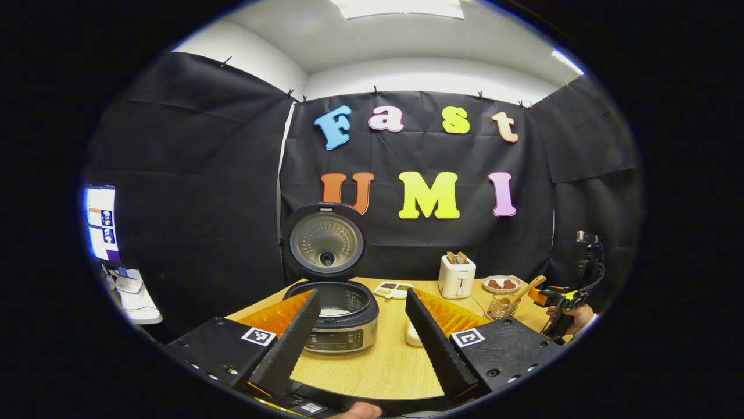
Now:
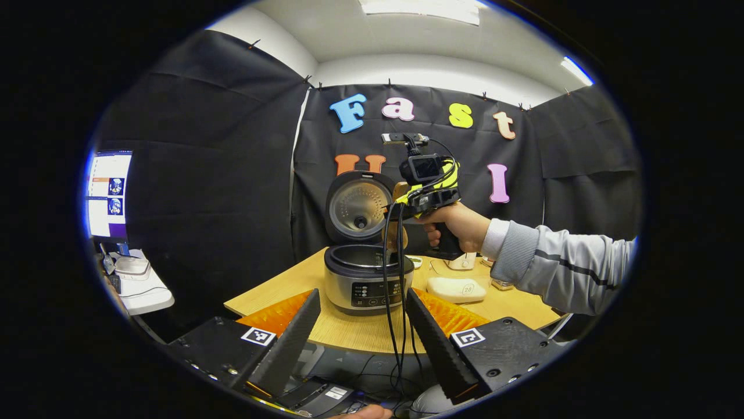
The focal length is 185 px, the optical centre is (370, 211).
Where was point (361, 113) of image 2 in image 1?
[347, 126]
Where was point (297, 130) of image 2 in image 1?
[282, 149]
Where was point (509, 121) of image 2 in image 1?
[510, 122]
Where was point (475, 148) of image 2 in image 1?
[474, 156]
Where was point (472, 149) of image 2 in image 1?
[470, 158]
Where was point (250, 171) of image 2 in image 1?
[234, 195]
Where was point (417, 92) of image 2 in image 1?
[405, 98]
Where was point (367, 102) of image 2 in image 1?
[353, 113]
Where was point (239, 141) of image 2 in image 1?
[220, 166]
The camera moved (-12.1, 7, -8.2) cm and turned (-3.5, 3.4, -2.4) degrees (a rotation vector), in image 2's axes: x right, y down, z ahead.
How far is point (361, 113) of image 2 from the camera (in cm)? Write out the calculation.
Match in image 1: (347, 126)
Lens distortion: too large to triangulate
Estimated depth ≈ 108.0 cm
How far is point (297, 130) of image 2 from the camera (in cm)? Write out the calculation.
Match in image 1: (282, 149)
Lens distortion: too large to triangulate
Estimated depth ≈ 107.8 cm
